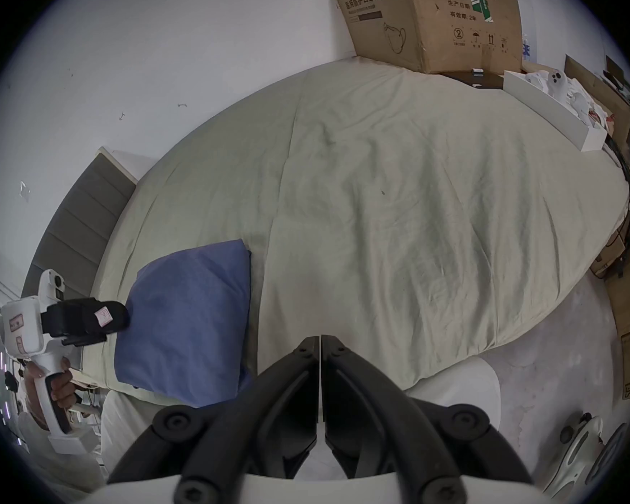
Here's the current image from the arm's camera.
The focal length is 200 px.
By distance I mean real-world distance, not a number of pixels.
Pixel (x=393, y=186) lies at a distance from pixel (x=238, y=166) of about 0.299 m.
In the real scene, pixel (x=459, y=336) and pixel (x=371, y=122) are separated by 0.339 m, point to point.
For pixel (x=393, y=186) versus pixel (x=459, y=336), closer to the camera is pixel (x=459, y=336).
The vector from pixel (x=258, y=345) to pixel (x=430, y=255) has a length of 0.185 m.
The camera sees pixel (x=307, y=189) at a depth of 0.260 m.
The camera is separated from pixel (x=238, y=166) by 0.366 m.
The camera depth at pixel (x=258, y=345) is 0.182 m.
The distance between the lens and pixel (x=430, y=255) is 0.168 m.
